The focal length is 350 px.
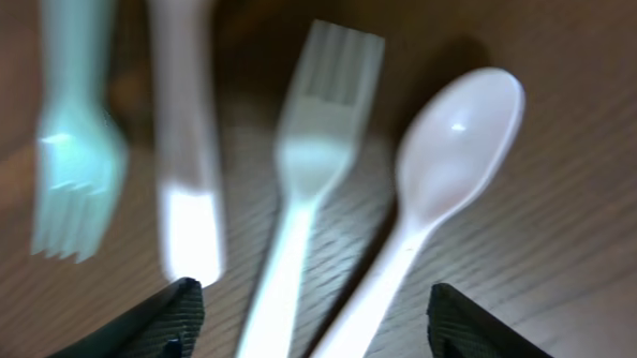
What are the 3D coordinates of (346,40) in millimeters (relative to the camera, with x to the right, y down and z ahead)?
(9, -45, 113)

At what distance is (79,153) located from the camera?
12.3cm

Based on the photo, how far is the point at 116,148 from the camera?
123 millimetres

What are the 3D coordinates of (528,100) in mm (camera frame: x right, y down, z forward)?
(72, -27, 120)

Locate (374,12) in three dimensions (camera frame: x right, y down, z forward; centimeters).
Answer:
(1.8, -5.3, 11.1)

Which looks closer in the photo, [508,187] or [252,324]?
[508,187]

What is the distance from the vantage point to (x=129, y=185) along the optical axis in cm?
13.0

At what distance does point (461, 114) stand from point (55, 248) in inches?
6.54

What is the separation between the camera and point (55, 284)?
0.476 ft

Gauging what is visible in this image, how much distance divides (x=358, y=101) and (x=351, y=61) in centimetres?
1.3

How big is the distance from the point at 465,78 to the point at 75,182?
146 millimetres

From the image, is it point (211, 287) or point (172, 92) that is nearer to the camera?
point (172, 92)

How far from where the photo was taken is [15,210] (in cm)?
13.3

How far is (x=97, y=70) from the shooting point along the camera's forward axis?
0.12 metres

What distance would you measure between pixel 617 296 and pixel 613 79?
9.3 centimetres

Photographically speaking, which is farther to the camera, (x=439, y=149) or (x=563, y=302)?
(x=563, y=302)

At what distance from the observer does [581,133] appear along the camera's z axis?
0.12m

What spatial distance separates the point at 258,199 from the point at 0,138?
96 millimetres

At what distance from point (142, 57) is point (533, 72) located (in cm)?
13.1

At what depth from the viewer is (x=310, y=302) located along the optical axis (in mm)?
149

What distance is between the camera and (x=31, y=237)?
13.7 centimetres
